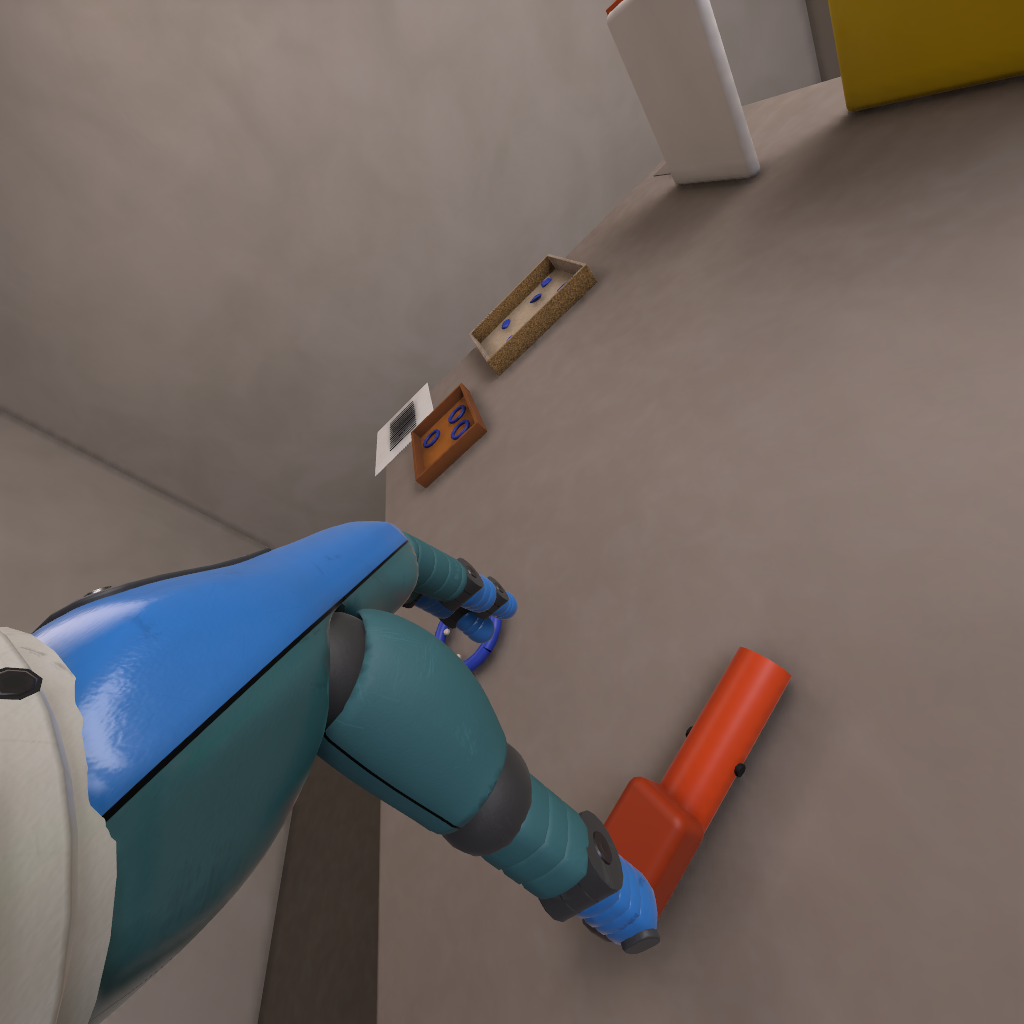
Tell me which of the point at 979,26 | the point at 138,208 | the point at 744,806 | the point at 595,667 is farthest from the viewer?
the point at 138,208

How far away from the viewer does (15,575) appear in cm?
162.5

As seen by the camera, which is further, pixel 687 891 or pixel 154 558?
pixel 154 558

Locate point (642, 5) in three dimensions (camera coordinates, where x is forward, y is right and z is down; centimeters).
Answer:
(72.8, 22.5, -87.3)

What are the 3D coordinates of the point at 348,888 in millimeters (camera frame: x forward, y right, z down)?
(1411, -546, 1257)

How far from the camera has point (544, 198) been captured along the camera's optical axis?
201.1 centimetres

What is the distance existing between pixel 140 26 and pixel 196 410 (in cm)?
140.5

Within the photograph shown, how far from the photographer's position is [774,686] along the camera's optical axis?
12.43 inches

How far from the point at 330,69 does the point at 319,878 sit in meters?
3.02

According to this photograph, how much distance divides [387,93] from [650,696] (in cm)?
234.3

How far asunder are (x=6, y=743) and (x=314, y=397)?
254.5 cm

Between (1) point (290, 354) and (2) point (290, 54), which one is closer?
(2) point (290, 54)

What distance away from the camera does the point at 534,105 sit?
181.4cm

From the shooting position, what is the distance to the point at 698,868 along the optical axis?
1.019 ft

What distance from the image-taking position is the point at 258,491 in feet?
8.22

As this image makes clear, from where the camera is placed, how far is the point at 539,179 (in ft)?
6.45

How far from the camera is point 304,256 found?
1.93m

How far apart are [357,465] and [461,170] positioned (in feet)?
5.18

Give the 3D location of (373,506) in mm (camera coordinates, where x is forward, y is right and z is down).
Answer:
(2740, -898, -36)

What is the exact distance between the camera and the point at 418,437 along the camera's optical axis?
1187 mm

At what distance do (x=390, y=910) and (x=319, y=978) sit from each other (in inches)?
54.66

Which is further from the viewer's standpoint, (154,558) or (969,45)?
(154,558)

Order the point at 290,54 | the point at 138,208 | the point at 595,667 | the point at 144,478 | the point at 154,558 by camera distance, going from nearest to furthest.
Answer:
the point at 595,667 < the point at 290,54 < the point at 138,208 < the point at 154,558 < the point at 144,478
